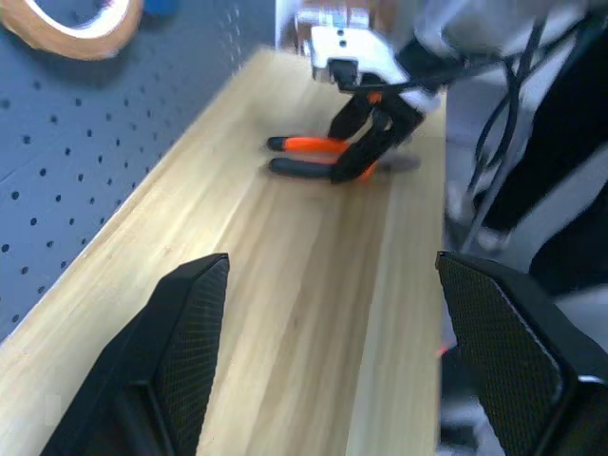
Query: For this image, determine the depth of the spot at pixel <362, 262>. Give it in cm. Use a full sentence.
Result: The spot at pixel <362, 262> appears at a camera distance of 30.7 cm.
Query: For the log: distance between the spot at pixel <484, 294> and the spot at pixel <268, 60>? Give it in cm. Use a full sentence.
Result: The spot at pixel <268, 60> lies at a distance from the spot at pixel <484, 294> of about 52.2 cm.
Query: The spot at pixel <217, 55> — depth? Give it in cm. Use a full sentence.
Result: The camera is separated from the spot at pixel <217, 55> by 42.9 cm.
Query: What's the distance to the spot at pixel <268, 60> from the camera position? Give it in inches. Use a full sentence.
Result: Along the camera's viewing axis, the spot at pixel <268, 60> is 20.7 in out.
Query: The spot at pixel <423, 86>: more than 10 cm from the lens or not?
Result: Yes
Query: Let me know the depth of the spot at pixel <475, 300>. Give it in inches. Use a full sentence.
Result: The distance between the lens and the spot at pixel <475, 300> is 3.3 in.
